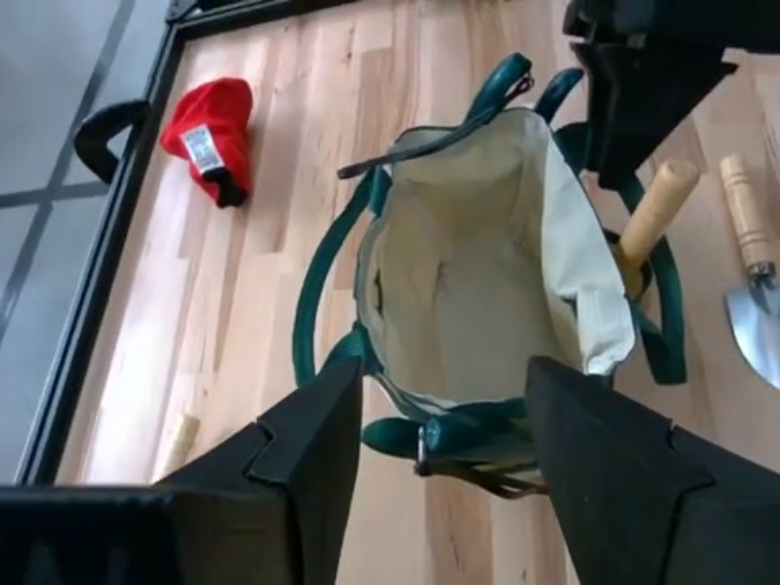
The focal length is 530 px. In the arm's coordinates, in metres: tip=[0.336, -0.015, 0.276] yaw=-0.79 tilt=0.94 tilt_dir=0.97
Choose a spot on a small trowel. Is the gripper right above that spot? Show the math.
Small trowel: pixel (767, 307)
Where the gripper would land: (519, 552)
Offset right in the image ≈ 0.181 m
Offset up in the image ≈ 0.140 m
Image right, in the arm's axes = (cos(yaw), sin(yaw)) = (cos(-0.79), sin(-0.79)) = (0.704, -0.710)
Image up, in the arm's axes = (-sin(yaw), cos(yaw)) = (0.710, 0.704)
Move = offset right × image right + offset up × image up = 0.181 × (0.704, -0.710) + 0.140 × (0.710, 0.704) = (0.227, -0.030) m
New position = tip + move = (0.336, -0.015) + (0.227, -0.030) = (0.563, -0.045) m
Distance to move = √(0.227² + (-0.030)²) = 0.229 m
Lined up (within 0.02 m)? 0.229 ≥ 0.02, so no
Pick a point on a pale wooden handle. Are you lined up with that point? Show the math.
Pale wooden handle: pixel (745, 210)
Where the gripper would land: (519, 552)
Offset right in the image ≈ 0.189 m
Offset up in the image ≈ 0.214 m
Image right, in the arm's axes = (cos(yaw), sin(yaw)) = (cos(-0.79), sin(-0.79)) = (0.704, -0.710)
Image up, in the arm's axes = (-sin(yaw), cos(yaw)) = (0.710, 0.704)
Move = offset right × image right + offset up × image up = 0.189 × (0.704, -0.710) + 0.214 × (0.710, 0.704) = (0.285, 0.016) m
New position = tip + move = (0.336, -0.015) + (0.285, 0.016) = (0.621, 0.001) m
Distance to move = √(0.285² + 0.016²) = 0.285 m
Lined up (within 0.02 m)? 0.285 ≥ 0.02, so no
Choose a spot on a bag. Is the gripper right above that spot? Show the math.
Bag: pixel (488, 290)
Where the gripper would land: (519, 552)
Offset right in the image ≈ -0.001 m
Offset up in the image ≈ 0.175 m
Image right, in the arm's axes = (cos(yaw), sin(yaw)) = (cos(-0.79), sin(-0.79)) = (0.704, -0.710)
Image up, in the arm's axes = (-sin(yaw), cos(yaw)) = (0.710, 0.704)
Move = offset right × image right + offset up × image up = -0.001 × (0.704, -0.710) + 0.175 × (0.710, 0.704) = (0.124, 0.124) m
New position = tip + move = (0.336, -0.015) + (0.124, 0.124) = (0.460, 0.109) m
Distance to move = √(0.124² + 0.124²) = 0.175 m
Lined up (within 0.02 m)? 0.175 ≥ 0.02, so no
